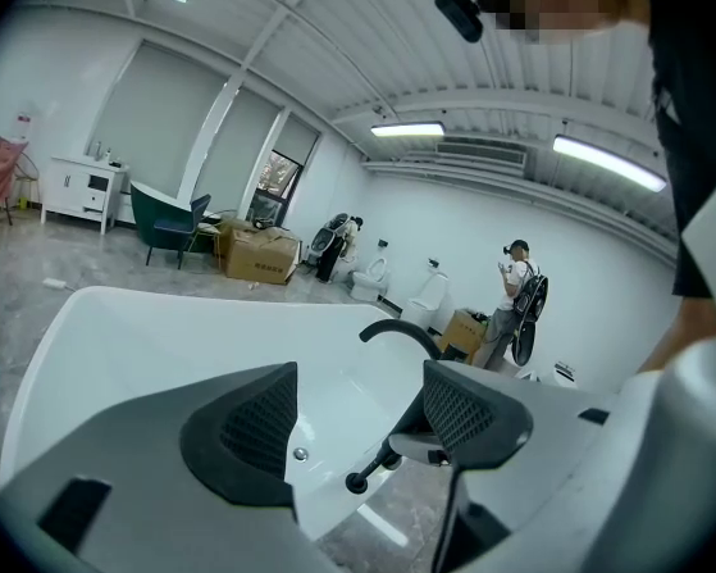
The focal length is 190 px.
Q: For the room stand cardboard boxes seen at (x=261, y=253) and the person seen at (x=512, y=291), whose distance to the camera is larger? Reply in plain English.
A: It's the room stand cardboard boxes.
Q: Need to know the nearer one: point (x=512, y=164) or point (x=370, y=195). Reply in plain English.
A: That's point (x=512, y=164).
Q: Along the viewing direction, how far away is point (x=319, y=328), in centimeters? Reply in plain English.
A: 99 centimetres.
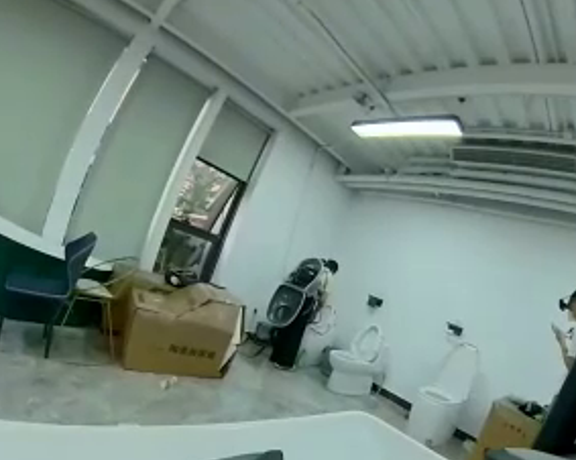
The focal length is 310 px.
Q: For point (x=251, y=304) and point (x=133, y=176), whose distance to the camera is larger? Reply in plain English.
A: It's point (x=251, y=304).
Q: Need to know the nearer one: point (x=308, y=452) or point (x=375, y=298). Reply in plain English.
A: That's point (x=308, y=452).
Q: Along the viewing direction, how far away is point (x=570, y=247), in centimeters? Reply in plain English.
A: 218 centimetres.
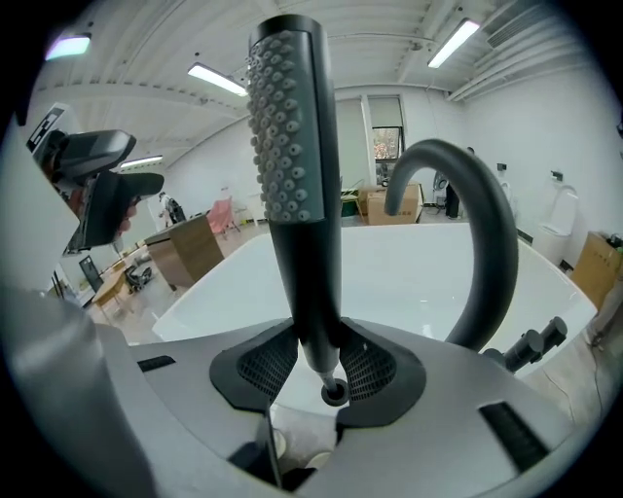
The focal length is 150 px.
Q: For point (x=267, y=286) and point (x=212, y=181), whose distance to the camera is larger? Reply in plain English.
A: It's point (x=212, y=181).
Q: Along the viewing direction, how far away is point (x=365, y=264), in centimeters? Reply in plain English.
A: 76 centimetres.
